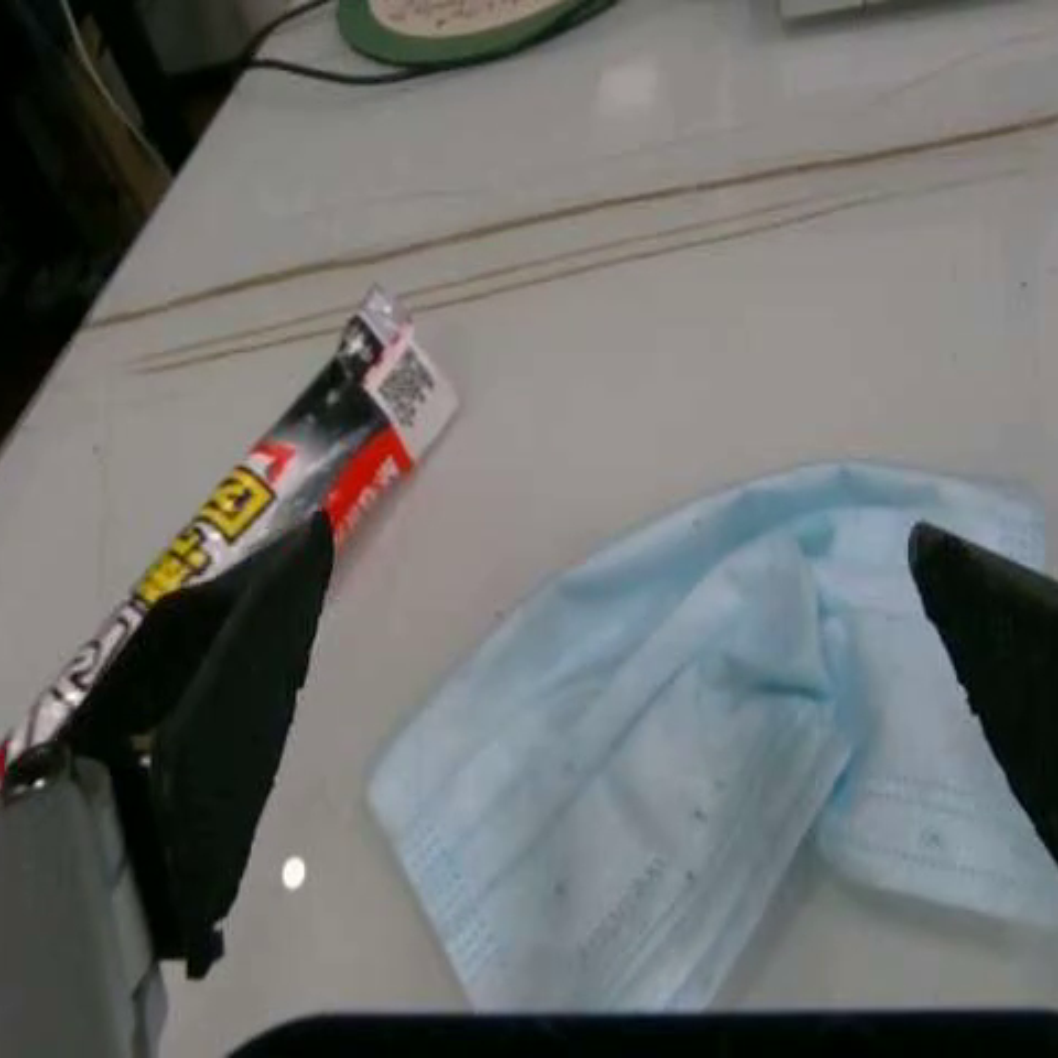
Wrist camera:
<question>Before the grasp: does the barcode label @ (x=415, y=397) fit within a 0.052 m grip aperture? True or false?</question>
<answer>True.</answer>
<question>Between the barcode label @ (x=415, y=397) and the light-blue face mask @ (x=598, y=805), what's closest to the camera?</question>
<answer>Should be the light-blue face mask.</answer>
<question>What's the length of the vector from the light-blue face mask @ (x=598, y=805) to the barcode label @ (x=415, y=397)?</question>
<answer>Roughly 11.6 cm.</answer>
